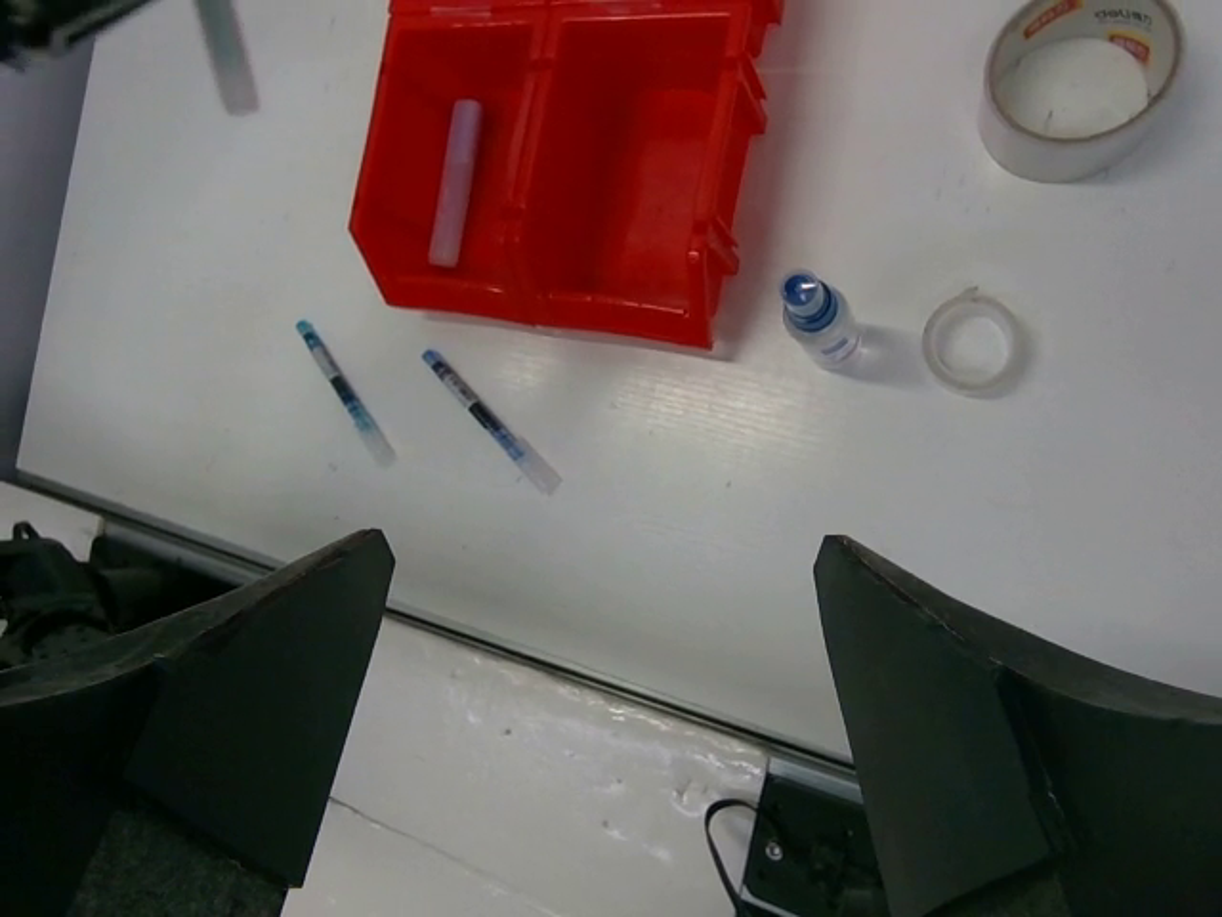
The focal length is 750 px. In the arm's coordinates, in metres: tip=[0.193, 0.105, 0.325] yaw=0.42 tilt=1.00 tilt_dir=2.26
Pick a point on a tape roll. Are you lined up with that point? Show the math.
Tape roll: pixel (1110, 148)
Where the gripper would land if lowered vertically: (829, 524)
Offset right in the picture ~ 0.143 m
Offset up in the picture ~ 0.186 m
Picture right, in the arm's axes = (cos(yaw), sin(yaw)) = (cos(0.42), sin(0.42)) = (0.913, 0.408)
Picture up, in the arm's axes = (-sin(yaw), cos(yaw)) = (-0.408, 0.913)
Move = offset right * picture right + offset up * picture up = 0.143 * (0.913, 0.408) + 0.186 * (-0.408, 0.913) = (0.055, 0.228) m
New position = tip + move = (0.193, 0.105) + (0.055, 0.228) = (0.248, 0.333) m
Length of the move = sqrt(0.055**2 + 0.228**2) = 0.235 m
Lined up (within 0.02 m)? 0.235 >= 0.02, so no
